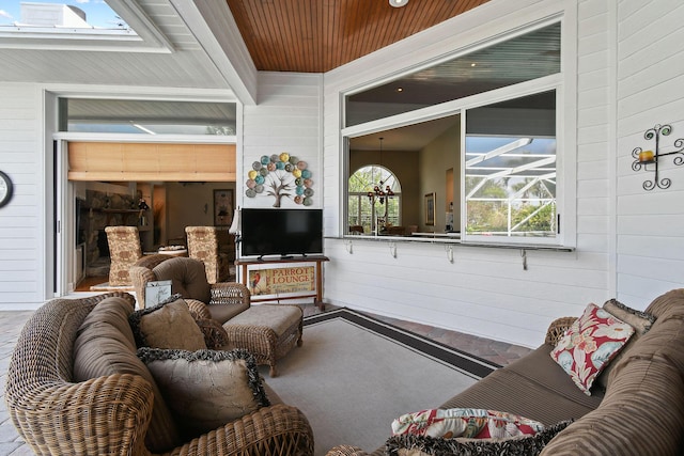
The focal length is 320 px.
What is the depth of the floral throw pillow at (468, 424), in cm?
82.9
